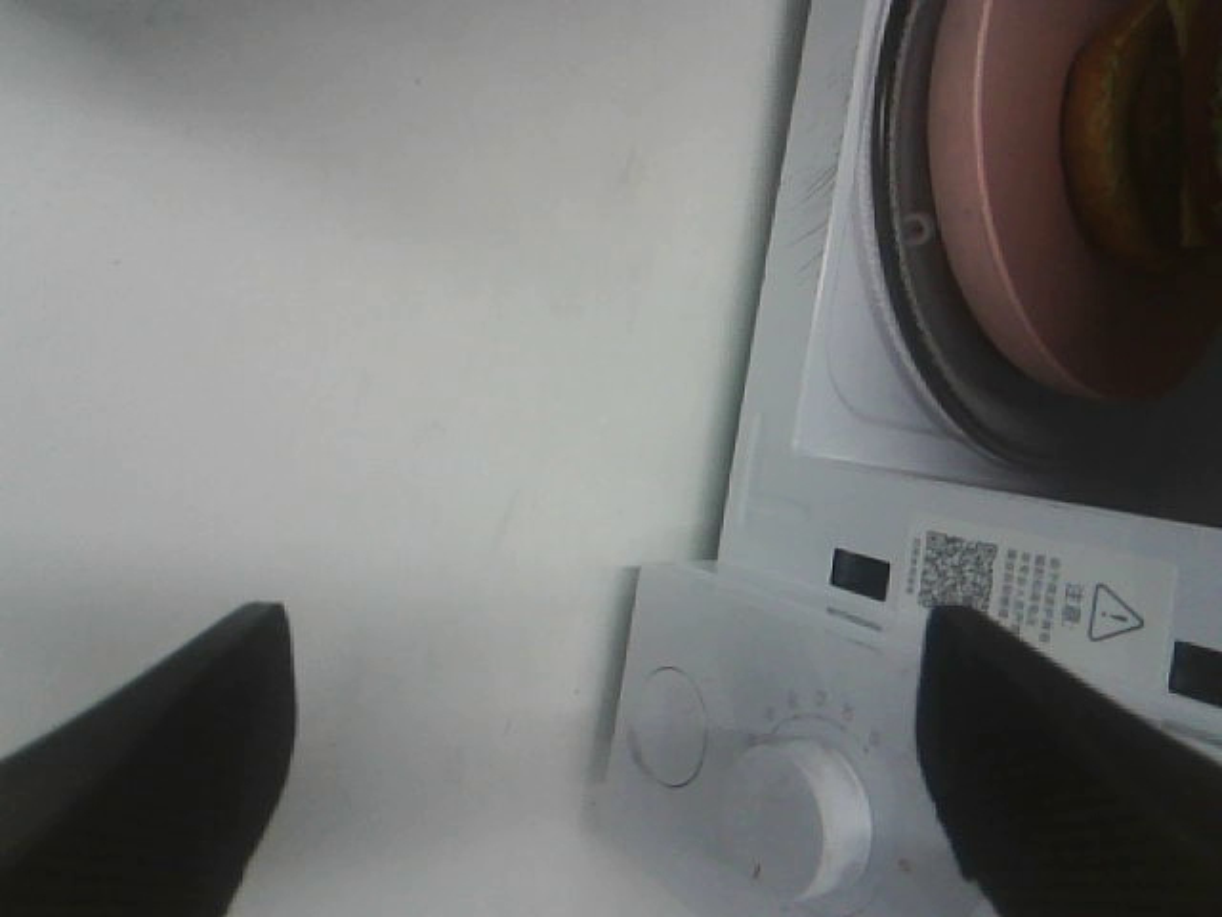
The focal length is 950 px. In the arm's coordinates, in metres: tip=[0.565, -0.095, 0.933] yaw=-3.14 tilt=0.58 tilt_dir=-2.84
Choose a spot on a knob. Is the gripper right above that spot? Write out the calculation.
Knob: pixel (802, 810)
Going straight down, the gripper lands at: (253, 424)
Offset right in the picture ~ 0.098 m
Offset up in the picture ~ -0.086 m
Picture right, in the arm's axes = (cos(yaw), sin(yaw)) = (cos(-3.14), sin(-3.14)) = (-1.000, -0.002)
Picture up, in the arm's axes = (-sin(yaw), cos(yaw)) = (0.002, -1.000)
Move = offset right * picture right + offset up * picture up = 0.098 * (-1.000, -0.002) + (-0.086) * (0.002, -1.000) = (-0.098, 0.086) m
New position = tip + move = (0.565, -0.095) + (-0.098, 0.086) = (0.467, -0.009) m
Distance to move = sqrt((-0.098)**2 + 0.086**2) = 0.130 m
Lined up (within 0.02 m)? 0.130 >= 0.02, so no
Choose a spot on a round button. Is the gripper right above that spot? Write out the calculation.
Round button: pixel (669, 723)
Going straight down, the gripper lands at: (253, 424)
Offset right in the picture ~ 0.113 m
Offset up in the picture ~ -0.102 m
Picture right, in the arm's axes = (cos(yaw), sin(yaw)) = (cos(-3.14), sin(-3.14)) = (-1.000, -0.002)
Picture up, in the arm's axes = (-sin(yaw), cos(yaw)) = (0.002, -1.000)
Move = offset right * picture right + offset up * picture up = 0.113 * (-1.000, -0.002) + (-0.102) * (0.002, -1.000) = (-0.113, 0.102) m
New position = tip + move = (0.565, -0.095) + (-0.113, 0.102) = (0.452, 0.007) m
Distance to move = sqrt((-0.113)**2 + 0.102**2) = 0.152 m
Lined up (within 0.02 m)? 0.152 >= 0.02, so no
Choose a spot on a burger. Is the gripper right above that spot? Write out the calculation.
Burger: pixel (1146, 98)
Going straight down, the gripper lands at: (253, 424)
Offset right in the picture ~ 0.316 m
Offset up in the picture ~ 0.105 m
Picture right, in the arm's axes = (cos(yaw), sin(yaw)) = (cos(-3.14), sin(-3.14)) = (-1.000, -0.002)
Picture up, in the arm's axes = (-sin(yaw), cos(yaw)) = (0.002, -1.000)
Move = offset right * picture right + offset up * picture up = 0.316 * (-1.000, -0.002) + 0.105 * (0.002, -1.000) = (-0.316, -0.106) m
New position = tip + move = (0.565, -0.095) + (-0.316, -0.106) = (0.249, -0.201) m
Distance to move = sqrt((-0.316)**2 + (-0.106)**2) = 0.333 m
Lined up (within 0.02 m)? 0.333 >= 0.02, so no
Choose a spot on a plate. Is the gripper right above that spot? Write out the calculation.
Plate: pixel (1011, 209)
Going straight down, the gripper lands at: (253, 424)
Offset right in the picture ~ 0.270 m
Offset up in the picture ~ 0.065 m
Picture right, in the arm's axes = (cos(yaw), sin(yaw)) = (cos(-3.14), sin(-3.14)) = (-1.000, -0.002)
Picture up, in the arm's axes = (-sin(yaw), cos(yaw)) = (0.002, -1.000)
Move = offset right * picture right + offset up * picture up = 0.270 * (-1.000, -0.002) + 0.065 * (0.002, -1.000) = (-0.270, -0.066) m
New position = tip + move = (0.565, -0.095) + (-0.270, -0.066) = (0.295, -0.161) m
Distance to move = sqrt((-0.270)**2 + (-0.066)**2) = 0.278 m
Lined up (within 0.02 m)? 0.278 >= 0.02, so no
